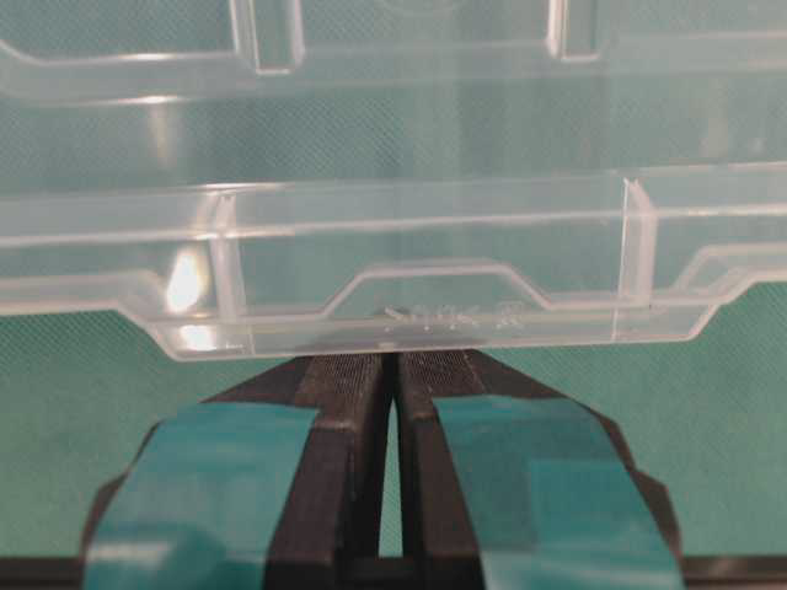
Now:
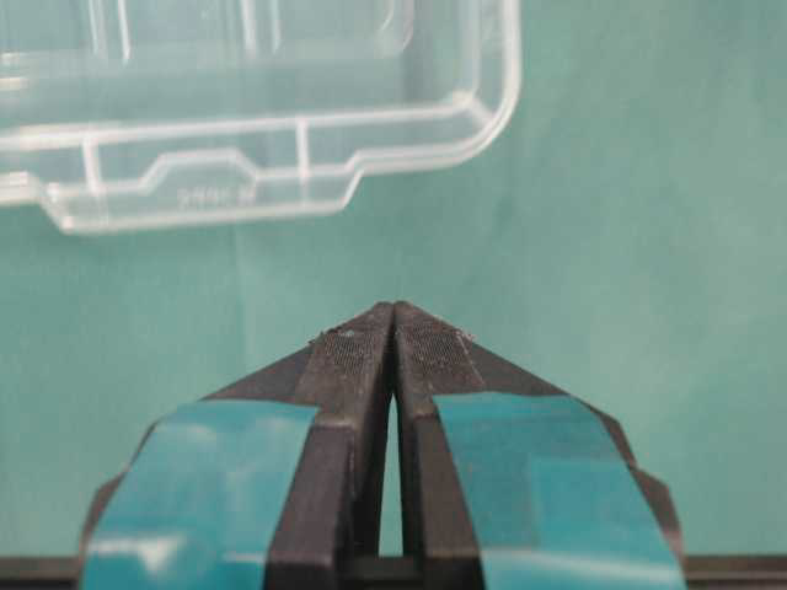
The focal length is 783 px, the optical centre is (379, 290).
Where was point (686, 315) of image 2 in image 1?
out of view
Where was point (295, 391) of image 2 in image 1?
on the gripper
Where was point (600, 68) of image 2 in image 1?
out of view
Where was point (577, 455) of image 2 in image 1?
on the gripper
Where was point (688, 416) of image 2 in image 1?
out of view
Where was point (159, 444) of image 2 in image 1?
on the gripper
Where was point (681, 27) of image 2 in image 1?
out of view
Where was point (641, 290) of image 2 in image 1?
out of view
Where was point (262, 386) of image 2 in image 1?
on the gripper
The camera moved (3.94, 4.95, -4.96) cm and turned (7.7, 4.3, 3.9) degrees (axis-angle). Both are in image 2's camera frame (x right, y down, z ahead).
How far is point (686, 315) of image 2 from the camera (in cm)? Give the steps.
Match in image 1: out of view, so can't triangulate
Depth: about 28.5 cm
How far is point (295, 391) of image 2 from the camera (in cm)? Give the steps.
Match in image 1: it moves with the camera, so can't triangulate
Depth: about 9.7 cm
